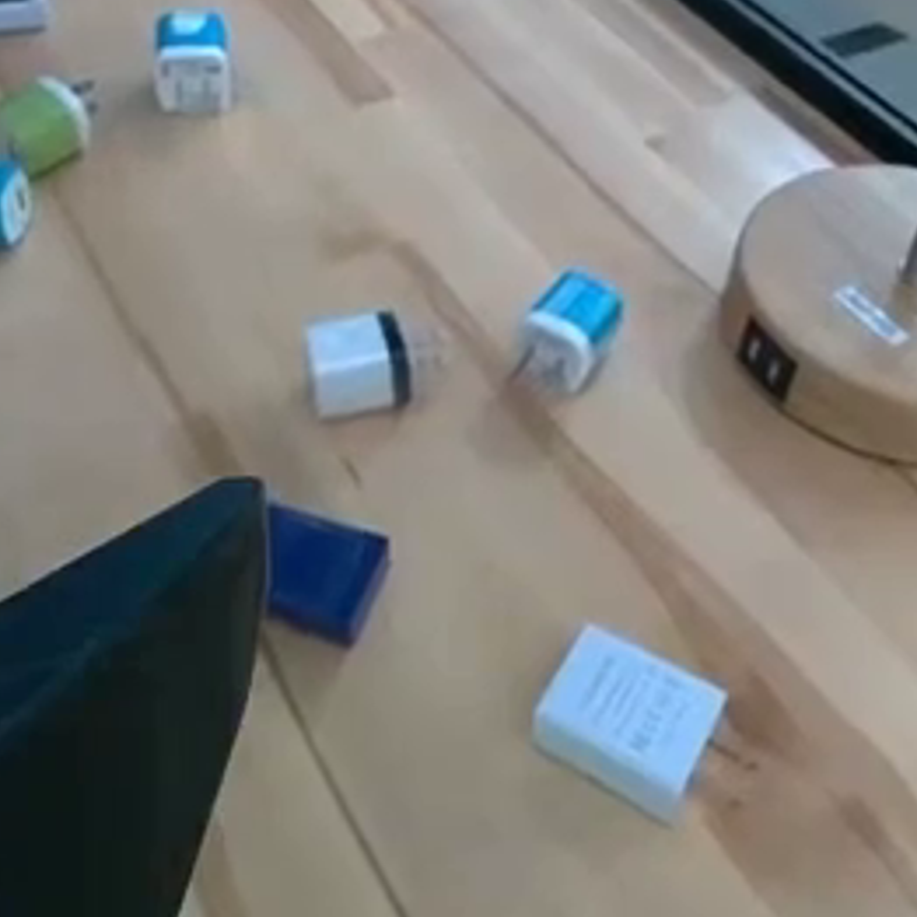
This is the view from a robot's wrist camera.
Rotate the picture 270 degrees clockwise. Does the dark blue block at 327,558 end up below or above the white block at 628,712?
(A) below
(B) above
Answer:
A
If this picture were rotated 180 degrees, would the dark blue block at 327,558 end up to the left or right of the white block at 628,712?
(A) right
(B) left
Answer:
A
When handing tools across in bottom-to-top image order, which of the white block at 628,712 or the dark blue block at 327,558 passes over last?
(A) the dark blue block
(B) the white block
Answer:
A
